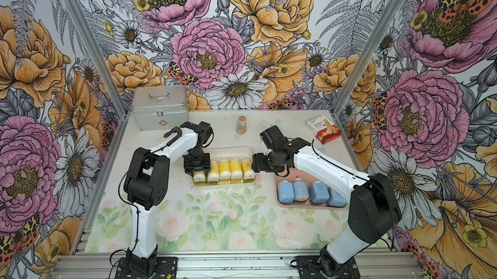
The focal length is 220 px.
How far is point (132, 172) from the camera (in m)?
0.554
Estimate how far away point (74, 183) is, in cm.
86.5
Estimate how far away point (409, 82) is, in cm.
79.6
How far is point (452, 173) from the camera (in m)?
0.651
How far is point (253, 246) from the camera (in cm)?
80.6
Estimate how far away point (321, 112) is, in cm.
126.2
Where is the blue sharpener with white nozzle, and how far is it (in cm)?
(301, 191), 84.6 cm
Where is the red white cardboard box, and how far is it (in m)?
(326, 132), 1.093 m
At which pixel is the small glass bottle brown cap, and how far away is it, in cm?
(241, 128), 111.8 cm
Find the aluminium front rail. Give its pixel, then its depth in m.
(65, 270), 0.776 m
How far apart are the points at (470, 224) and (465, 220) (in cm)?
1.5
